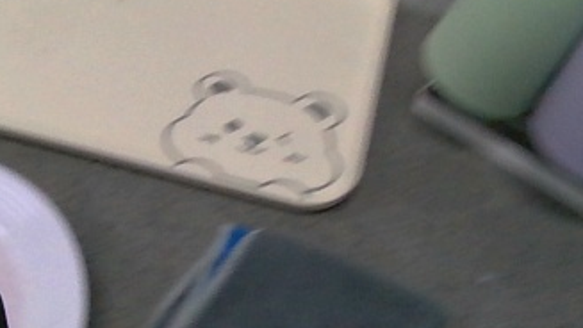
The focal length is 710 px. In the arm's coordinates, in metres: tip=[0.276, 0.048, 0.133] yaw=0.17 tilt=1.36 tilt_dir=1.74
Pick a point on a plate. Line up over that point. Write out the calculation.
Plate: at (4, 254)
Where the gripper would land: below the picture
Error right in the picture ≈ -0.119 m
Error up in the picture ≈ 0.187 m
Picture right, in the arm's axes = (cos(yaw), sin(yaw)) = (cos(0.17), sin(0.17)) = (0.986, 0.169)
Picture up, in the arm's axes = (-sin(yaw), cos(yaw)) = (-0.169, 0.986)
Move = error right * picture right + error up * picture up = -0.119 * (0.986, 0.169) + 0.187 * (-0.169, 0.986) = (-0.149, 0.164) m
Goal = tip + move = (0.276, 0.048) + (-0.149, 0.164) = (0.127, 0.212) m
Length of the move = sqrt((-0.149)^2 + 0.164^2) = 0.222 m
Lined up already (within 0.02 m)? 0.222 >= 0.02, so no
